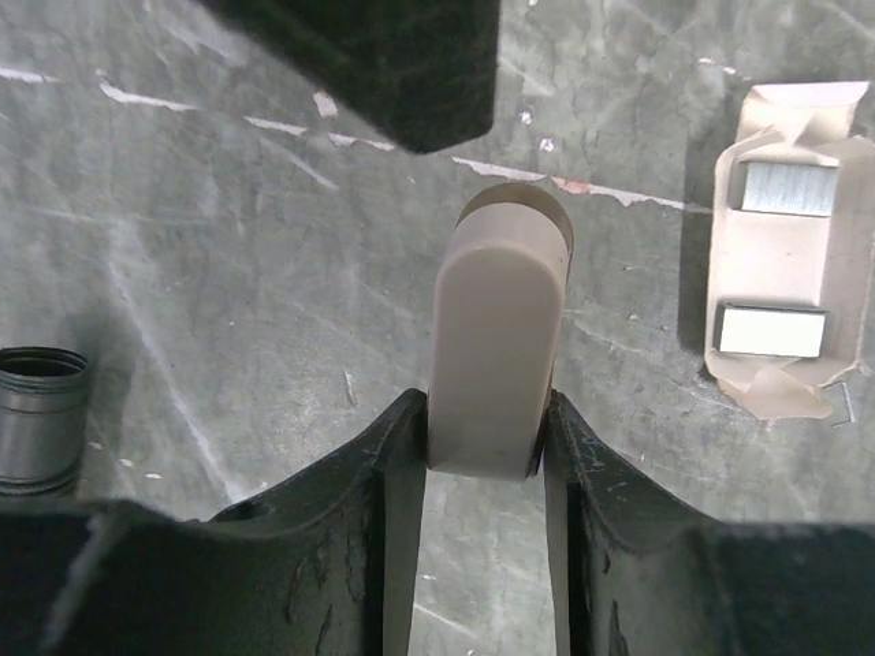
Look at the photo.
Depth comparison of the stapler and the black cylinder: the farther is the black cylinder.
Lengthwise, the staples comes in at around 1 inch.
